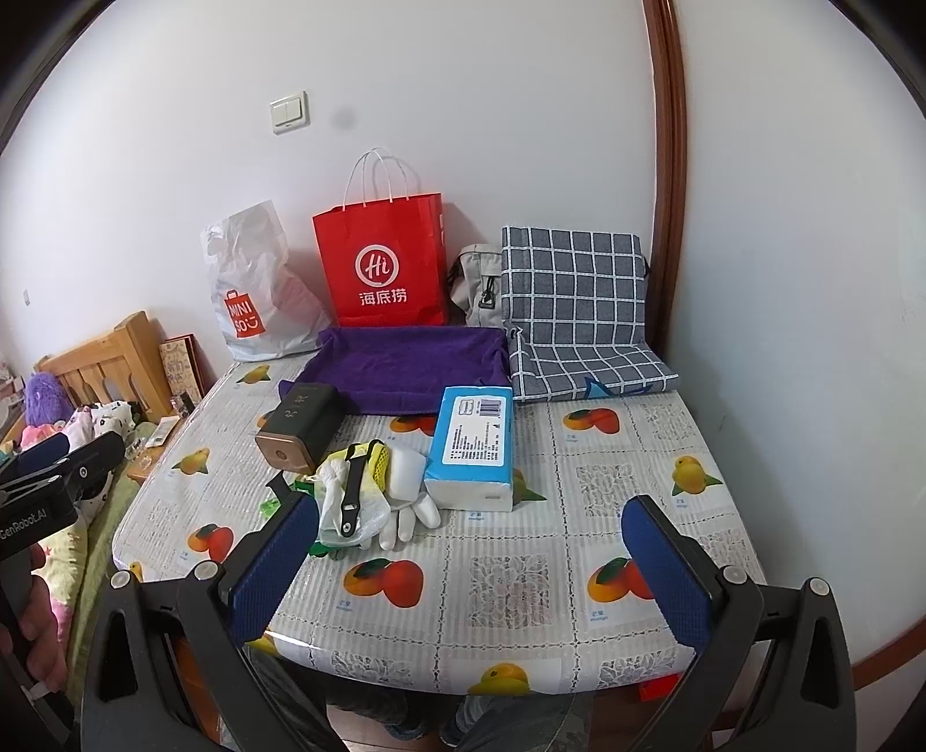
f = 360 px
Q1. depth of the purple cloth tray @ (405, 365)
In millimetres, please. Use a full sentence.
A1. Along the camera's viewing axis, the purple cloth tray @ (405, 365) is 622 mm out.

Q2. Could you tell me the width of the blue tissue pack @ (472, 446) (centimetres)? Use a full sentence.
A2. The physical width of the blue tissue pack @ (472, 446) comes out to 9 cm.

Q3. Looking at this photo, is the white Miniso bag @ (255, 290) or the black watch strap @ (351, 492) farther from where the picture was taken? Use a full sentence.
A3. Of the white Miniso bag @ (255, 290) and the black watch strap @ (351, 492), the one sitting further away is the white Miniso bag.

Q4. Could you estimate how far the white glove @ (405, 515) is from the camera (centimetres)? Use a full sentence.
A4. The camera is separated from the white glove @ (405, 515) by 36 cm.

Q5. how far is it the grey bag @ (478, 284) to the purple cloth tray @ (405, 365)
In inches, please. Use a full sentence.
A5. The grey bag @ (478, 284) and the purple cloth tray @ (405, 365) sit about 8 in from each other.

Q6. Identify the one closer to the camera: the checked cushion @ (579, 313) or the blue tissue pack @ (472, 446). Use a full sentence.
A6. Between the checked cushion @ (579, 313) and the blue tissue pack @ (472, 446), the one more in the foreground is the blue tissue pack.

